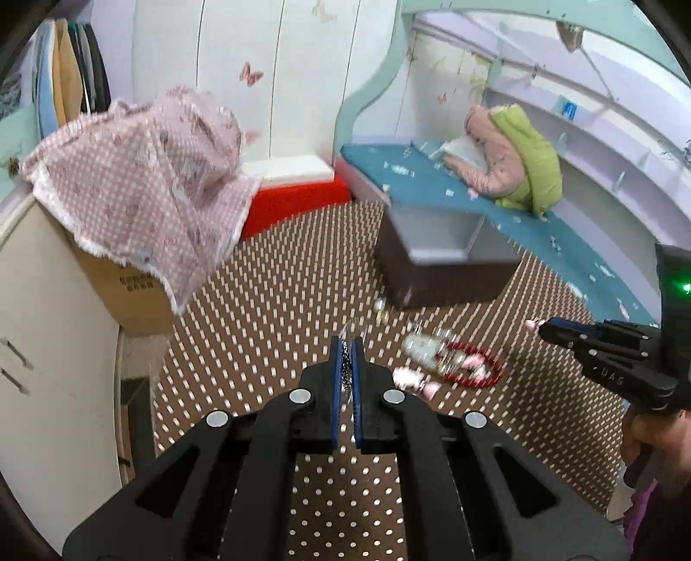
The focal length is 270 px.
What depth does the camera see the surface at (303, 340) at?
22.8cm
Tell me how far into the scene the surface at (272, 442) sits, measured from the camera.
5.2cm
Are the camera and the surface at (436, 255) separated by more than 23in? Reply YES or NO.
NO
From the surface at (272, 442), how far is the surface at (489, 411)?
21.6cm
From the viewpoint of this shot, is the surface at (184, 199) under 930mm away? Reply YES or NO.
YES
